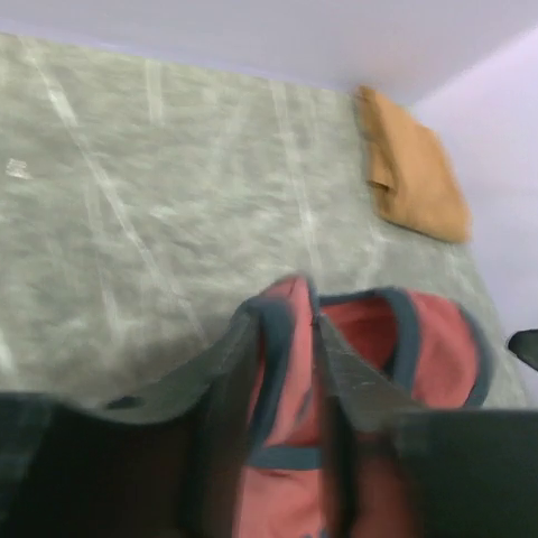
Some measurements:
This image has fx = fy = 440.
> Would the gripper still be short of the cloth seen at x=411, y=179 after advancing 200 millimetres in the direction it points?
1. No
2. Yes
2. Yes
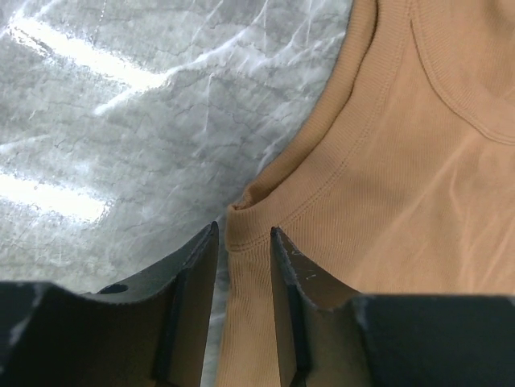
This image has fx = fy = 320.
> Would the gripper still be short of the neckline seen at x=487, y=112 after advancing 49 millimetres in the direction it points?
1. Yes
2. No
1. Yes
